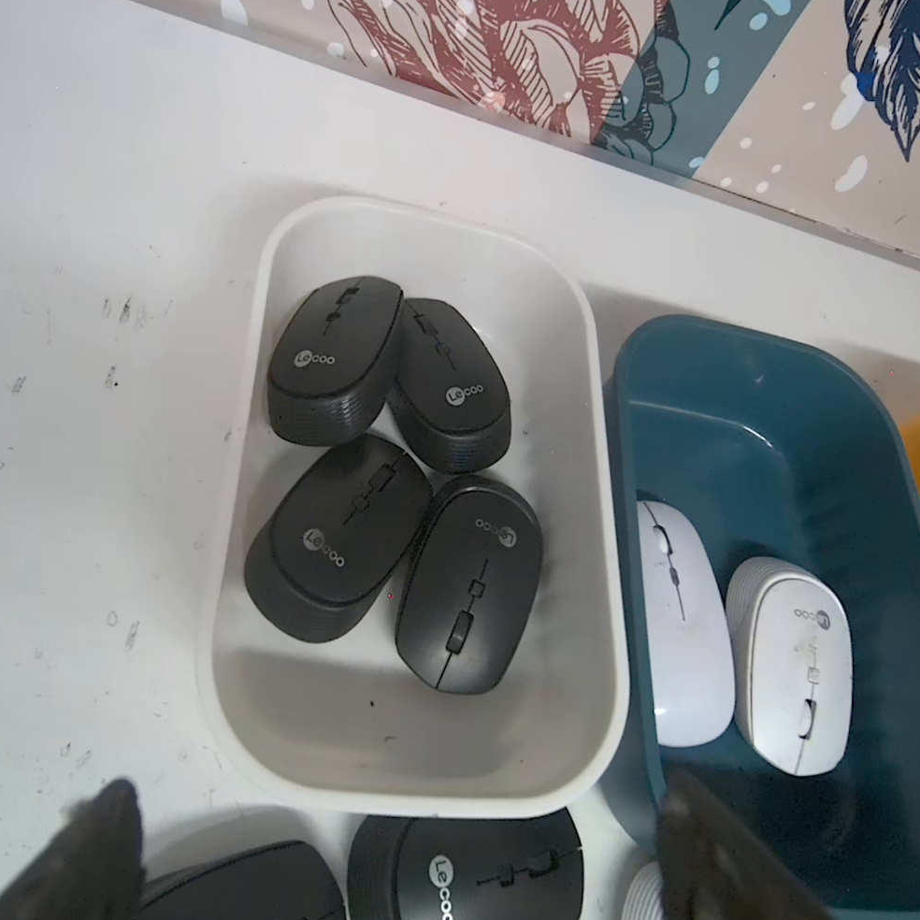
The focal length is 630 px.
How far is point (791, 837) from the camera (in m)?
0.297
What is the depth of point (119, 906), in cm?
8.7
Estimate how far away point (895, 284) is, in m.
0.489
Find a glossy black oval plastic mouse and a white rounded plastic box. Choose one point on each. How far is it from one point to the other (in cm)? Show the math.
Glossy black oval plastic mouse: at (335, 361), depth: about 29.3 cm
White rounded plastic box: at (335, 727), depth: about 27.1 cm
Offset in the image plane: about 15.0 cm
Depth offset = 29.3 - 27.1 = 2.2 cm
Total distance = sqrt(offset in the image plane^2 + depth offset^2) = sqrt(15.0^2 + 2.2^2) = 15.2 cm
